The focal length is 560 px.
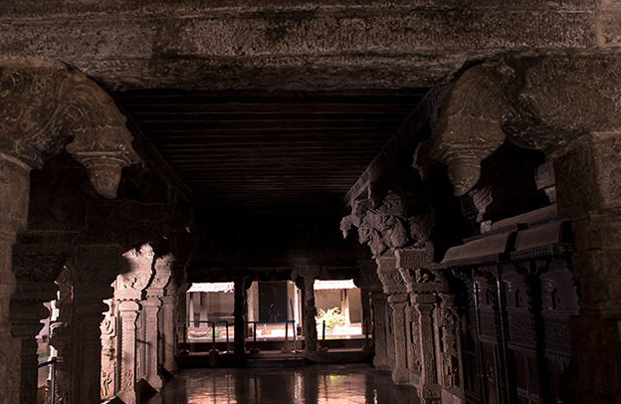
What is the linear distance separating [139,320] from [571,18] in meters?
7.31

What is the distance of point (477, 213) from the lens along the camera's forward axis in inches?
227

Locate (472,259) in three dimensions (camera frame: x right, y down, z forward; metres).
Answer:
(1.45, 0.51, 5.12)

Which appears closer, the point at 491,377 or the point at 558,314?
the point at 558,314

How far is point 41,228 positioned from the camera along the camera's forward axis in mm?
4626

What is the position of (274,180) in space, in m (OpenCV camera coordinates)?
(-0.47, -0.27, 7.16)

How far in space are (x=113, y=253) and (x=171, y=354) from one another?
513cm

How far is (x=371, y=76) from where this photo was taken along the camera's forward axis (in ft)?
8.27

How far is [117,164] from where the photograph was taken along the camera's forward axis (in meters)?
2.38

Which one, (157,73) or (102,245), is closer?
(157,73)

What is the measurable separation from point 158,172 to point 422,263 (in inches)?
139

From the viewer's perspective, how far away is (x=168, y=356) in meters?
10.3

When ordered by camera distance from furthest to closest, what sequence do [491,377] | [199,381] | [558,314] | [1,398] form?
[199,381]
[491,377]
[558,314]
[1,398]

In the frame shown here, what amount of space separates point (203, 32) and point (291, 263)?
9621mm

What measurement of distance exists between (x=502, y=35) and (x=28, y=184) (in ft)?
7.11

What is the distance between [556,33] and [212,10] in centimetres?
146

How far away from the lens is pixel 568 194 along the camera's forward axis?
99.6 inches

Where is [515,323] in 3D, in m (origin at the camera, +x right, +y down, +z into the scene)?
(1.67, 1.00, 4.69)

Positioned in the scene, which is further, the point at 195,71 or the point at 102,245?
the point at 102,245

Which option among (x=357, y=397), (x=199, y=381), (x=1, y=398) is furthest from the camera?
(x=199, y=381)

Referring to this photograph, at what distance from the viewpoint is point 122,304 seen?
7.58 metres

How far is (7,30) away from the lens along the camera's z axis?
90.8 inches

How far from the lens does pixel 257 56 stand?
2.33 meters
